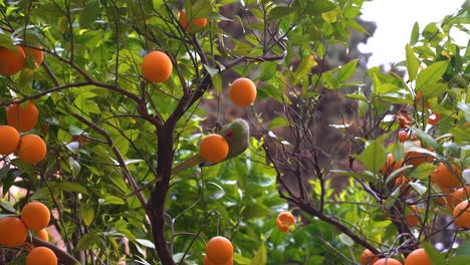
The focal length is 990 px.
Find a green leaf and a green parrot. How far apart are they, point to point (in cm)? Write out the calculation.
Green leaf: at (412, 62), depth ~ 223.4 cm
Green parrot: at (233, 142), depth ~ 215.6 cm
Difference in the image plane ~ 44.1 cm
Depth difference = 223.4 - 215.6 = 7.8 cm
Straight-line distance = sqrt(difference in the image plane**2 + depth difference**2) = sqrt(44.1**2 + 7.8**2) = 44.8 cm
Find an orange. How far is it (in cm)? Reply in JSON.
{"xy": [22, 116], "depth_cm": 221.4}
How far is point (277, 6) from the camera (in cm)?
228.5
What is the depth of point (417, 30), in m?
2.69
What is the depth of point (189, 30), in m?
2.19
